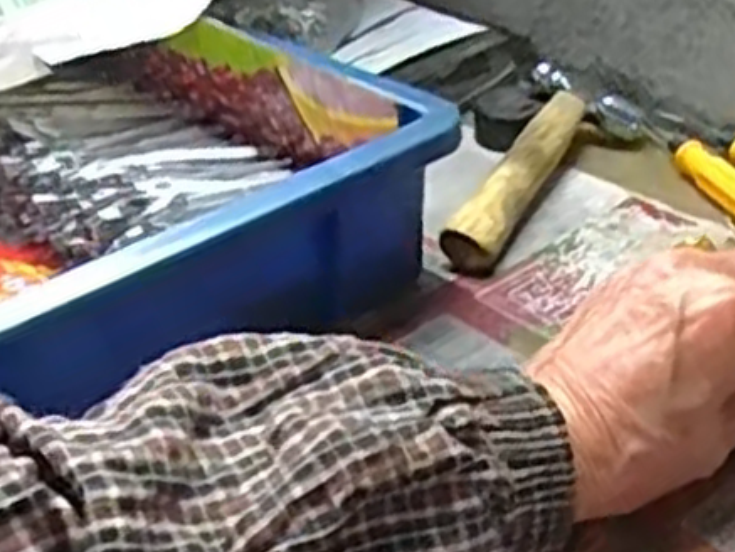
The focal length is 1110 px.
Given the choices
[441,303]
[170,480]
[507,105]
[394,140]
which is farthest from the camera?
[507,105]

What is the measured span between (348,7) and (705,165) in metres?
0.234

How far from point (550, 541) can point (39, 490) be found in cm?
14.3

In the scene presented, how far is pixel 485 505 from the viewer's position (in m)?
0.284

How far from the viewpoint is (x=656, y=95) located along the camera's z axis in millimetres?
579

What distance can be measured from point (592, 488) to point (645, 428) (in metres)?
0.023

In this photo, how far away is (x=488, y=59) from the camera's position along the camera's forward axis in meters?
0.612

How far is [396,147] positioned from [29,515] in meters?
0.211

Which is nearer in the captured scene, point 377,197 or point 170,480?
point 170,480

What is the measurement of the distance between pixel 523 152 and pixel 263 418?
0.257m

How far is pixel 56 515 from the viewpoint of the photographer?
245mm

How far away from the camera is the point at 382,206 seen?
440 millimetres

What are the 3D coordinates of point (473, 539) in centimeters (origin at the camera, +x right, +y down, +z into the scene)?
(2.7, 6.7, 28.1)

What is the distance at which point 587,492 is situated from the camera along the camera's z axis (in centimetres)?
31.7

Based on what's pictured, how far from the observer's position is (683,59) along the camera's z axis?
1.842ft

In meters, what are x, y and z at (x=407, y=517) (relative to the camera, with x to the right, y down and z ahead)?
(0.010, 0.061, 0.281)

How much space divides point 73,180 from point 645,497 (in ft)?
0.894

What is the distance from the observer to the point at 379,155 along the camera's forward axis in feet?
1.324

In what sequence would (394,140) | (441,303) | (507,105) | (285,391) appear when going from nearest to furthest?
(285,391) < (394,140) < (441,303) < (507,105)

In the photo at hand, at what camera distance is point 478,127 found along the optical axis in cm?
57.0

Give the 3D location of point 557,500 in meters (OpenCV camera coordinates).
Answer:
(0.053, 0.063, 0.306)

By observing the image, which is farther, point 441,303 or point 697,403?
point 441,303

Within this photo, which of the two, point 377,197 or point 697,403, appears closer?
point 697,403
